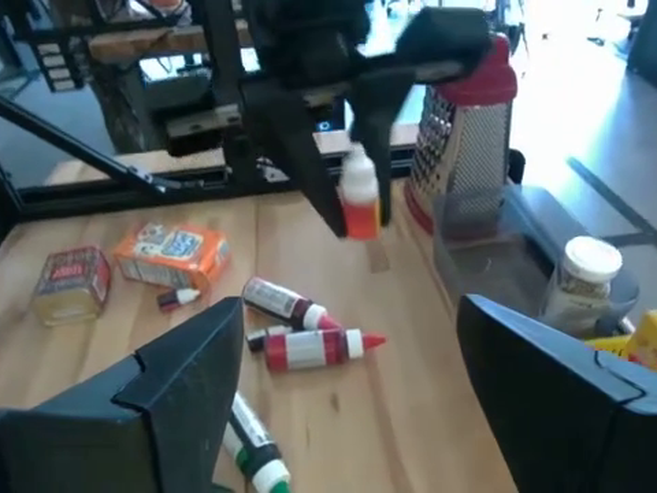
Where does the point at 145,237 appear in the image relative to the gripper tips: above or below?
In the image, the point at 145,237 is above the gripper tips.
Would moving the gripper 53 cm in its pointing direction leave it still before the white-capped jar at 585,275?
no
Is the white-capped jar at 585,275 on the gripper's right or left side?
Hmm, right.
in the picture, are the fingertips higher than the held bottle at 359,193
No.
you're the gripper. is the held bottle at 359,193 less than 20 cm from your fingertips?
yes
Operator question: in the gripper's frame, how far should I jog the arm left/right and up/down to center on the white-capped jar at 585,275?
Go 21.6 cm right and 10.3 cm down.
